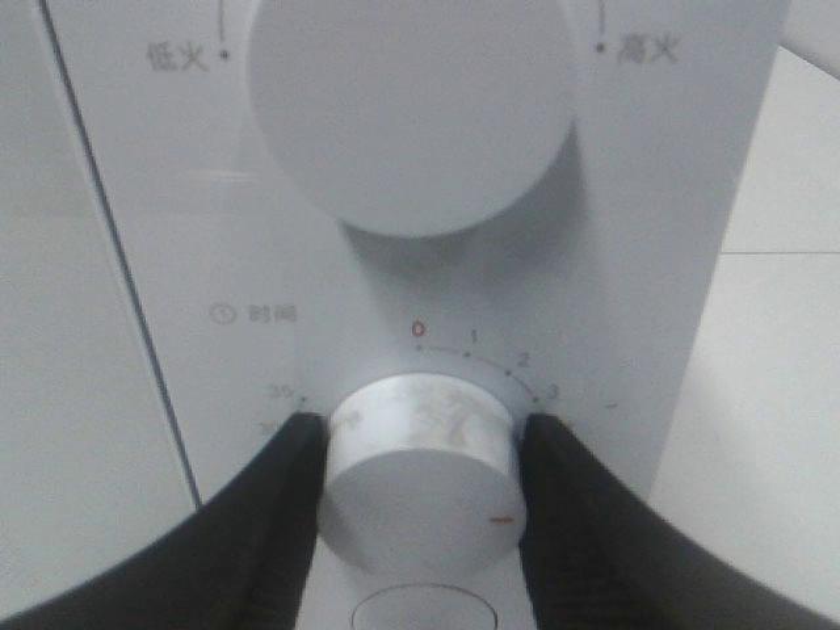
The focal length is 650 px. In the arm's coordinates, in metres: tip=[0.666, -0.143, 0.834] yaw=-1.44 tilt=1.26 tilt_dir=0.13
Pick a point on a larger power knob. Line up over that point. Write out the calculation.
Larger power knob: pixel (411, 105)
Where the gripper would land: (421, 462)
Gap right in the image: about -0.003 m
Gap up in the image: about -0.008 m (measured in the arm's xy plane; from this camera angle, the point appears above the landing spot)
Image right, in the arm's axes = (cos(yaw), sin(yaw)) = (cos(-1.44), sin(-1.44)) = (0.130, -0.991)
Image up, in the arm's axes = (-sin(yaw), cos(yaw)) = (0.991, 0.130)
Move = gap right * image right + gap up * image up = -0.003 * (0.130, -0.991) + (-0.008) * (0.991, 0.130) = (-0.008, 0.002) m
Target = tip + move = (0.666, -0.143) + (-0.008, 0.002) = (0.658, -0.141) m
Length of the move = sqrt((-0.008)^2 + 0.002^2) = 0.008 m
Lined up already (within 0.02 m)? 0.008 < 0.02, so yes
